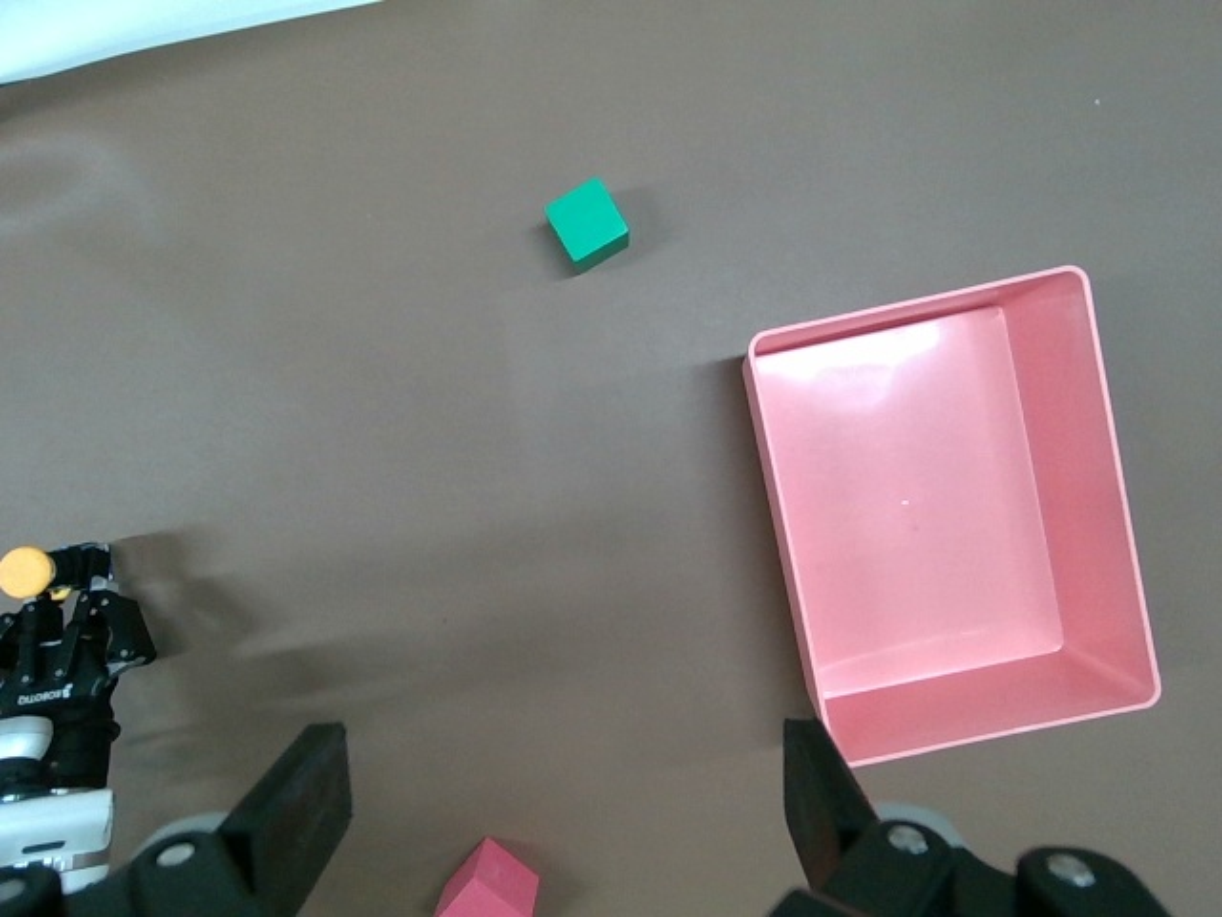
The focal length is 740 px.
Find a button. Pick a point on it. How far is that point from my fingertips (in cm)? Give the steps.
Where the fingertips would meet: pixel (566, 730), depth ~ 16.4 cm
Button: pixel (25, 570), depth ~ 52.9 cm
Forward = object depth - fingertip depth = 52.9 - 16.4 = 36.5 cm
Right of the fingertips ~ -41.6 cm
Down from the fingertips ~ 1.9 cm
Total distance = sqrt(forward**2 + right**2 + down**2) = sqrt(36.5**2 + (-41.6)**2 + 1.9**2) = 55.4 cm
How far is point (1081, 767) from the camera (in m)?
0.630
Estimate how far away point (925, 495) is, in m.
0.619
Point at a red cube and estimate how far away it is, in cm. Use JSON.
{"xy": [487, 883], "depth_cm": 59.2}
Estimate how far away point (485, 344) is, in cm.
61.9
